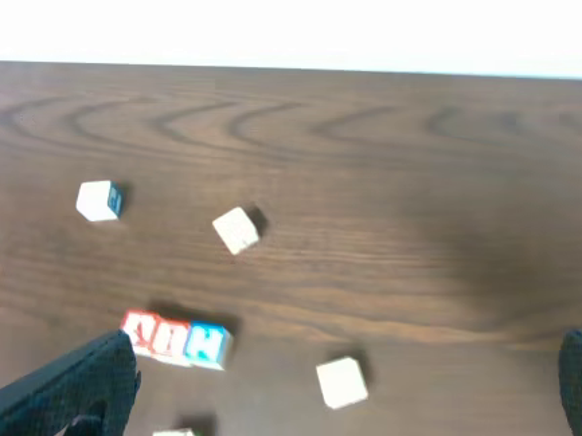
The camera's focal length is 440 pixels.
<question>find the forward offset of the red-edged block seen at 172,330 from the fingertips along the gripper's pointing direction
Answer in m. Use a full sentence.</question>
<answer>The remaining forward travel before the fingers are even with the red-edged block seen at 172,330 is 0.224 meters.</answer>
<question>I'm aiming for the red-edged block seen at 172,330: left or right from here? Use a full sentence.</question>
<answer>With respect to the fingers, the red-edged block seen at 172,330 is located on the left.</answer>
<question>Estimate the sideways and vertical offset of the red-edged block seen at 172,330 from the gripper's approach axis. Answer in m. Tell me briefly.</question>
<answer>Shift 0.146 meters left and 0.186 meters down.</answer>
